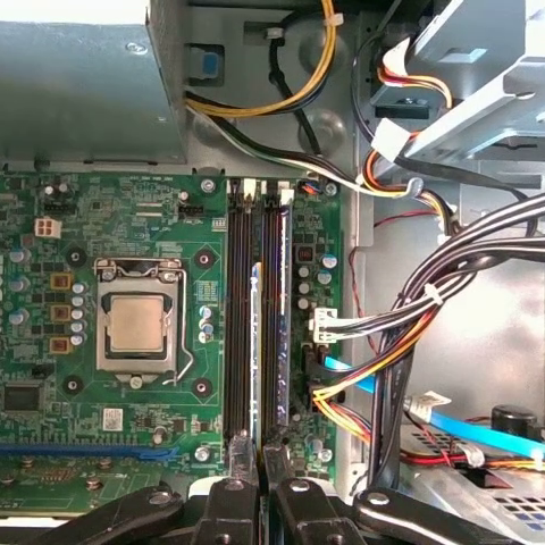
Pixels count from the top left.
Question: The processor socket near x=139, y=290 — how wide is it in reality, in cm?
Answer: roughly 5 cm

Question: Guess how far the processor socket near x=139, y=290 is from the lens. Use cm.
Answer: roughly 26 cm

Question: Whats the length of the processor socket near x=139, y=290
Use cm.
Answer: roughly 7 cm

